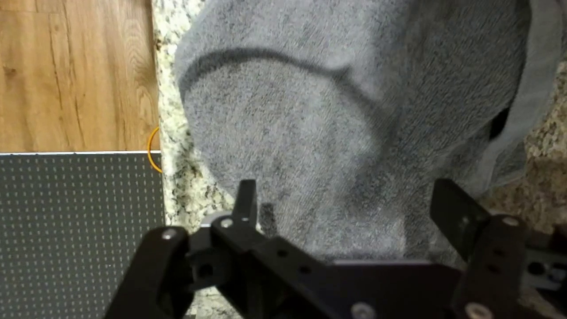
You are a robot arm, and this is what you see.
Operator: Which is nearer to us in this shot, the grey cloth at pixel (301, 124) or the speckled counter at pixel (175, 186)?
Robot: The grey cloth
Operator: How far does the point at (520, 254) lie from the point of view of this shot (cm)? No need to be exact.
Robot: 9 cm
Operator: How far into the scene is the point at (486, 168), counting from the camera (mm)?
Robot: 264 mm
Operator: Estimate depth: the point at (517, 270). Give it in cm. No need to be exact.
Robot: 8 cm
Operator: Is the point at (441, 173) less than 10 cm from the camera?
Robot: No
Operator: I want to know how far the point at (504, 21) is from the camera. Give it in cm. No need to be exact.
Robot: 20 cm
